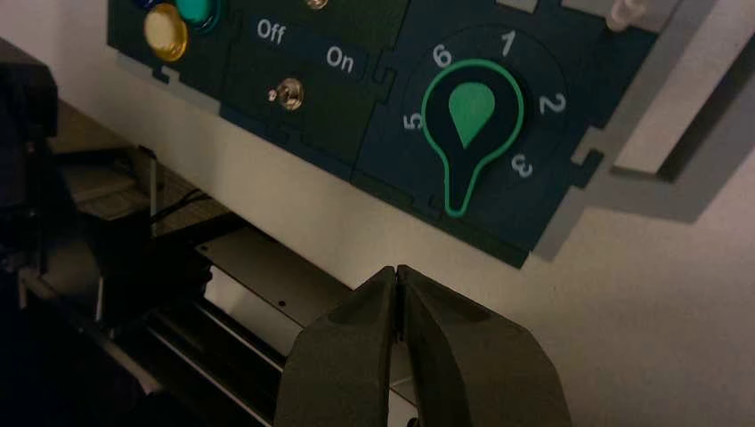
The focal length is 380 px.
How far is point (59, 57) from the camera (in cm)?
42.7
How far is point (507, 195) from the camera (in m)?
0.18
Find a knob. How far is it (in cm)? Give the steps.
Position in the image: (473, 115)
Opposite edges: (423, 103), (498, 156)
Apparent size = sqrt((498 - 423)^2 + (156 - 103)^2) = 92 px
Physical size ≈ 3.9 cm
Depth = focal length * physical size / apparent size = 380 * 3.9 / 92 = 16.1 cm
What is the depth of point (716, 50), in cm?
19.8
